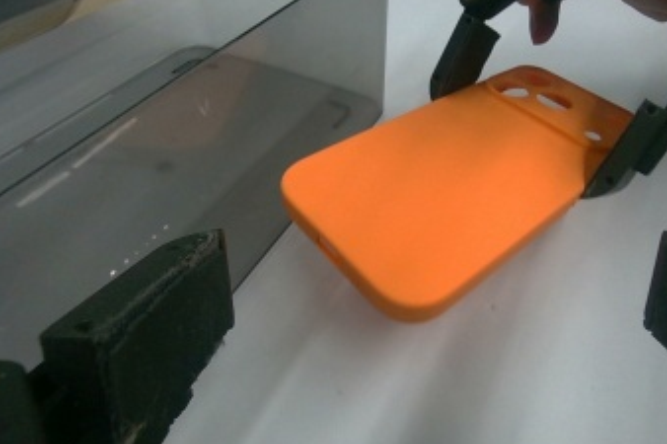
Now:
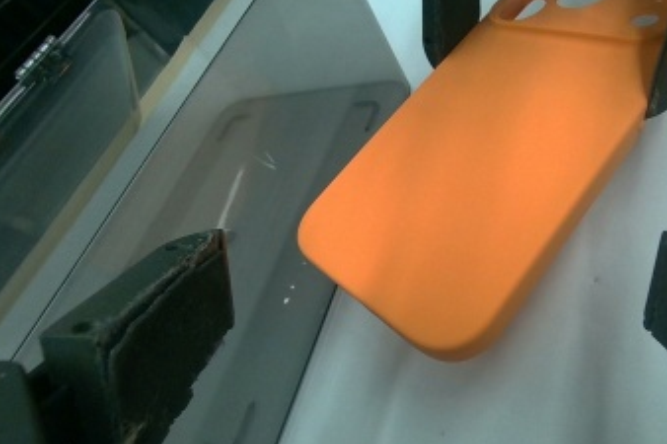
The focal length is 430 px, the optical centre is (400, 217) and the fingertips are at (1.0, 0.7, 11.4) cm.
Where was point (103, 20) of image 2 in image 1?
out of view
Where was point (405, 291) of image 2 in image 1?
[382, 252]
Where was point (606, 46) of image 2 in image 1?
[565, 140]
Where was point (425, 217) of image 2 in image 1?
[406, 202]
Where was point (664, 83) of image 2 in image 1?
[600, 178]
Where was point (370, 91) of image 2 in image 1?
[345, 97]
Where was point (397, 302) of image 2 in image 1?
[373, 259]
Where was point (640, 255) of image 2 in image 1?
[528, 300]
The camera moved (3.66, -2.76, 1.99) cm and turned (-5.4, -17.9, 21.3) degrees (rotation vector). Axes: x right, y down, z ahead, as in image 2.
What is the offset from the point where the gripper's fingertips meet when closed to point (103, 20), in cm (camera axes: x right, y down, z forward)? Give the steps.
In image 1: out of view, so can't triangulate
Depth ≈ 25.2 cm
Right of the camera ≈ -17.6 cm
Down from the camera ≈ -11.7 cm
From the fingertips = (right, down, depth) - fingertips = (-17.6, -11.7, 25.2) - (1.0, 0.7, 11.4) = (-18.6, -12.4, 13.8) cm
If I closed now, would that point be between the fingertips? no
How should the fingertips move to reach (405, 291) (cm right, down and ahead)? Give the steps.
In image 1: (382, 252)
Lens distortion: small
Without the rotation = (382, 252) rotated by (5.4, 17.9, -21.3) degrees = (523, 191)
Parallax in x = 523 - 405 = 118 px
Pixels from centre = 523 - 400 = 123 px
Depth = (focal length · move right - pixels from centre · move ahead) / parallax = (430 · 3.66 - 123 · 1.99) / 118 = (1573.8 - 244.77) / 118 = 1329.03 / 118 = 11.3 cm
Right of the camera = (x - centre x) · depth / focal length = (405 - 400) · 11.3 / 430 = 0.1 cm
Down from the camera = (y - centre y) · depth / focal length = (291 - 217) · 11.3 / 430 = 1.9 cm
From the fingertips = (right, down, depth) - fingertips = (0.1, 1.9, 11.3) - (1.0, 0.7, 11.4) = (-0.9, 1.2, -0.1) cm
If I closed now, would that point be between the fingertips? maybe
